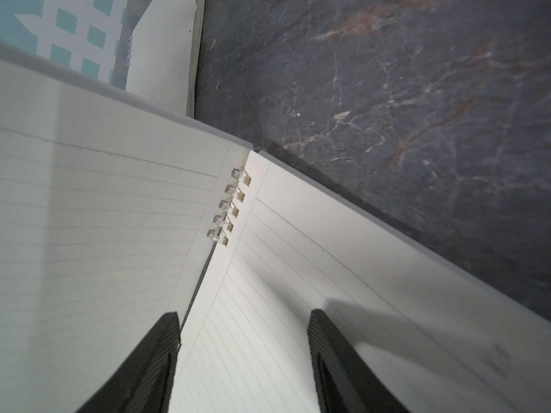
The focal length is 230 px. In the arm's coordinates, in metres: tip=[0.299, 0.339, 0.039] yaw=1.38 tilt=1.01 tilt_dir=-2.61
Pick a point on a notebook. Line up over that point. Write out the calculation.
Notebook: at (81, 194)
Going straight down, the gripper lands at: (283, 321)
Offset right in the picture ≈ -0.038 m
Offset up in the picture ≈ 0.052 m
Picture right, in the arm's axes = (cos(yaw), sin(yaw)) = (cos(1.38), sin(1.38)) = (0.190, 0.982)
Picture up, in the arm's axes = (-sin(yaw), cos(yaw)) = (-0.982, 0.190)
Move = offset right * picture right + offset up * picture up = -0.038 * (0.190, 0.982) + 0.052 * (-0.982, 0.190) = (-0.058, -0.027) m
New position = tip + move = (0.299, 0.339) + (-0.058, -0.027) = (0.241, 0.312) m
Length of the move = sqrt((-0.058)^2 + (-0.027)^2) = 0.064 m
Lined up already (within 0.02 m)? 0.064 >= 0.02, so no
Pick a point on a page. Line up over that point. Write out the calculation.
Page: at (458, 350)
Going straight down, the gripper lands at: (283, 321)
Offset right in the picture ≈ 0.063 m
Offset up in the picture ≈ 0.004 m
Picture right, in the arm's axes = (cos(yaw), sin(yaw)) = (cos(1.38), sin(1.38)) = (0.190, 0.982)
Picture up, in the arm's axes = (-sin(yaw), cos(yaw)) = (-0.982, 0.190)
Move = offset right * picture right + offset up * picture up = 0.063 * (0.190, 0.982) + 0.004 * (-0.982, 0.190) = (0.008, 0.063) m
New position = tip + move = (0.299, 0.339) + (0.008, 0.063) = (0.307, 0.402) m
Length of the move = sqrt(0.008^2 + 0.063^2) = 0.064 m
Lined up already (within 0.02 m)? 0.064 >= 0.02, so no
